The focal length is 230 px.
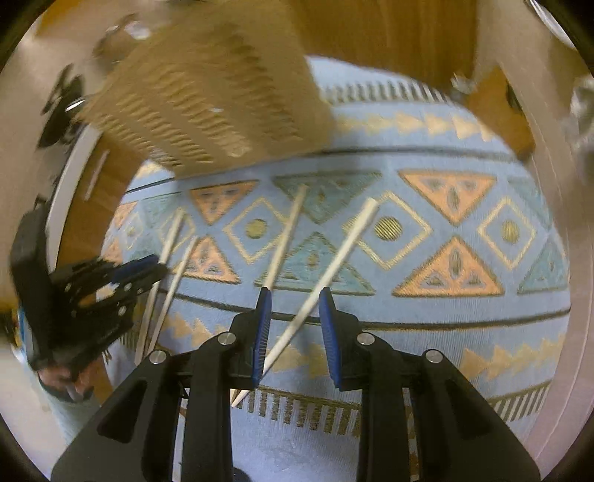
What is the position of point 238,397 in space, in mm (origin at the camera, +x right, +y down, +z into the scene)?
(-47, 128, 152)

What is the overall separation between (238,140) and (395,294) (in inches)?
6.45

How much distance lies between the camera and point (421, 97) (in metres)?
0.160

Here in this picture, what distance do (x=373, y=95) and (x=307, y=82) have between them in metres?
0.086

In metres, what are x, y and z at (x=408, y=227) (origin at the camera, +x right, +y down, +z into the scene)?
(0.078, -0.010, 0.144)

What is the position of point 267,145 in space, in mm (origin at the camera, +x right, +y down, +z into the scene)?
(-24, -79, 176)

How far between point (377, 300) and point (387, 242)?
0.040 metres

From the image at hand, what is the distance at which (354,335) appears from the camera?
3.26 inches

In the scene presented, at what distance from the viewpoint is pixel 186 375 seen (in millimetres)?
62

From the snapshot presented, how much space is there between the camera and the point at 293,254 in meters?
0.168

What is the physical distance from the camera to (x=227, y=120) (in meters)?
0.143

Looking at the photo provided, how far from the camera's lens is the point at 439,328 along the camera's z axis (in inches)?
4.78

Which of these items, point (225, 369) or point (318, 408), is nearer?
point (225, 369)

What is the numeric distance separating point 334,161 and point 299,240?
0.070 meters

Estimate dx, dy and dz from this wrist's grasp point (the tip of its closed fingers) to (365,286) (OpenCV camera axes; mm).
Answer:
(45, -6, 17)

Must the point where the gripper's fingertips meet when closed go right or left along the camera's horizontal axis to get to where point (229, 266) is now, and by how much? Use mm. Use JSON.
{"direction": "left", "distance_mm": 56}

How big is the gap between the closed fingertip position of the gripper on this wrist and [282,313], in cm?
3.7

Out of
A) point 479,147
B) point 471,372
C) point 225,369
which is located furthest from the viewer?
point 479,147

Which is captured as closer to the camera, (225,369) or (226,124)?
(225,369)

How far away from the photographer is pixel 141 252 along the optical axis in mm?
235

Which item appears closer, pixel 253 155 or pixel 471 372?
pixel 471 372

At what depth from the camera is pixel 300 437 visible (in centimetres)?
13.0

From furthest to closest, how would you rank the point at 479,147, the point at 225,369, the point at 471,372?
the point at 479,147 → the point at 471,372 → the point at 225,369

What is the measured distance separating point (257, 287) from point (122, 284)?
5.16 inches

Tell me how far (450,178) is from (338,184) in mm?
89

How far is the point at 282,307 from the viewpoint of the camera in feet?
0.530

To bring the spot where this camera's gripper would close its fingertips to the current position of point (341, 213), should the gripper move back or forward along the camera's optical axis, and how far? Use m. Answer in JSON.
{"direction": "forward", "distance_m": 0.034}
